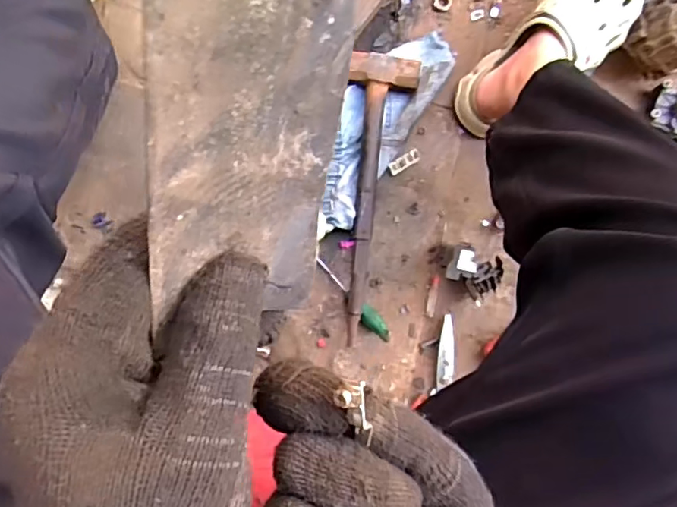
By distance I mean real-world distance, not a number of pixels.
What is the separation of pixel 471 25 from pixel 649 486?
59.0 cm

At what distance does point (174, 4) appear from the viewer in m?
0.109

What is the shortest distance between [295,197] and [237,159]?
1.16 inches

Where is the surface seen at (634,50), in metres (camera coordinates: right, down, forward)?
(0.366, -0.250, 0.703)

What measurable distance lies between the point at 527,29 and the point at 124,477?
2.160 ft

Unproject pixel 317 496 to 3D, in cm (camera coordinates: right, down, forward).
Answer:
(-0.7, 7.7, 18.0)

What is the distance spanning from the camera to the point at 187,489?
0.152m

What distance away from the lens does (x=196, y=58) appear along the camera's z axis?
12.1 centimetres

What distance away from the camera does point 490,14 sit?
736 millimetres

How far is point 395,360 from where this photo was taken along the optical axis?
74.1 centimetres

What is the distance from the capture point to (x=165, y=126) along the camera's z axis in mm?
128

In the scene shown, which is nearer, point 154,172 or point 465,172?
point 154,172

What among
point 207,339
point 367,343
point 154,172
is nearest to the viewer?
point 154,172

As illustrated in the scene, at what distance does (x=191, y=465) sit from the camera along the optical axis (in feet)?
0.503

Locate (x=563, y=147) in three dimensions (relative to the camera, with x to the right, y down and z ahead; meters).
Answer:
(0.191, -0.090, 0.483)

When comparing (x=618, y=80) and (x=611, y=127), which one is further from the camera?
(x=618, y=80)

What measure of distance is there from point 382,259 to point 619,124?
33.3 centimetres

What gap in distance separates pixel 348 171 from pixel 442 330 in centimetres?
23.9

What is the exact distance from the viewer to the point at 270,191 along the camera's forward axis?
17.0cm

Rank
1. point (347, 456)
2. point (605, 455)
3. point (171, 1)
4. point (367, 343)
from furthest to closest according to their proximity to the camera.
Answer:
point (367, 343) > point (605, 455) > point (347, 456) > point (171, 1)

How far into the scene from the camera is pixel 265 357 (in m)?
0.698

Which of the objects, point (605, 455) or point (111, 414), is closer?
point (111, 414)
